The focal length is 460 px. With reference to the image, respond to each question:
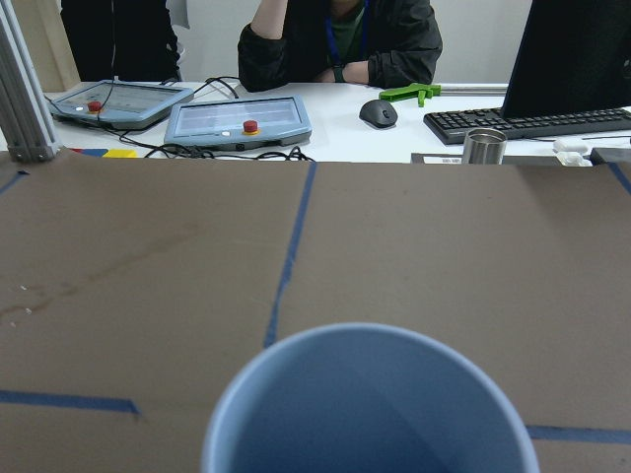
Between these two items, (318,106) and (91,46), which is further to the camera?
(91,46)

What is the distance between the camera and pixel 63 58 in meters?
1.248

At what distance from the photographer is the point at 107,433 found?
312 mm

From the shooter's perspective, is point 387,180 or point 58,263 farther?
point 387,180

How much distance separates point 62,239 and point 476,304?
1.430 ft

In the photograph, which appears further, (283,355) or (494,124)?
(494,124)

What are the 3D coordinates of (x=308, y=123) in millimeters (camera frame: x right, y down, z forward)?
(-18, -230, 940)

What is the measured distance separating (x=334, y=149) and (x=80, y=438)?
2.301 feet

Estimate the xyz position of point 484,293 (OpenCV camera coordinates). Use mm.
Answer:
(154, 53, 418)

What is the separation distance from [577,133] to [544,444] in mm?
827

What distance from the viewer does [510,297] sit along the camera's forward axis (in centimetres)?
41.4

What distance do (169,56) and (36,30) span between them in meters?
0.455

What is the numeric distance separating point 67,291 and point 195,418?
0.666ft

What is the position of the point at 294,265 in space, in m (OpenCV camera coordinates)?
(-0.022, 0.031, 0.456)

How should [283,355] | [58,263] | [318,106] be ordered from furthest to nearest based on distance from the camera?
[318,106]
[58,263]
[283,355]

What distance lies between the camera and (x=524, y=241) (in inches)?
18.89

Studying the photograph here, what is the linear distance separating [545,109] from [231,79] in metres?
0.859

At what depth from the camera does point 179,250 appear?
481 millimetres

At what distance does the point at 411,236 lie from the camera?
1.621 feet

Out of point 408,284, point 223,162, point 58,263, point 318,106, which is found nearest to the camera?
point 408,284

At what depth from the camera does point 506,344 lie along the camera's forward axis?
36.9 cm

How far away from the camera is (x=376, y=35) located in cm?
123.2

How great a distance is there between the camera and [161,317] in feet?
1.314
